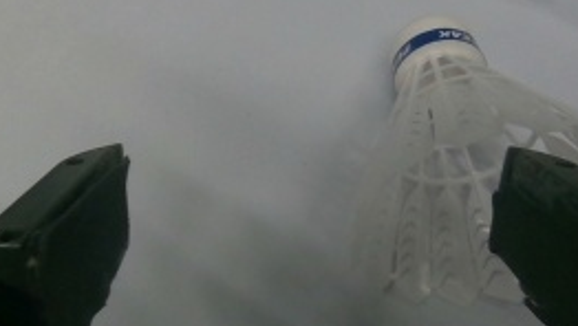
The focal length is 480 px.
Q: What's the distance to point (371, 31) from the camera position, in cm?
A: Approximately 17.4 cm
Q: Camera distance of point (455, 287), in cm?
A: Approximately 13.3 cm
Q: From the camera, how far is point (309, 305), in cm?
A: Approximately 13.1 cm
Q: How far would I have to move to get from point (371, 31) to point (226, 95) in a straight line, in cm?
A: Approximately 5.8 cm
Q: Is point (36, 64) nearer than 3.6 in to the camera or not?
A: No
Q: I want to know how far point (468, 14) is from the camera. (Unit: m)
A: Approximately 0.179 m
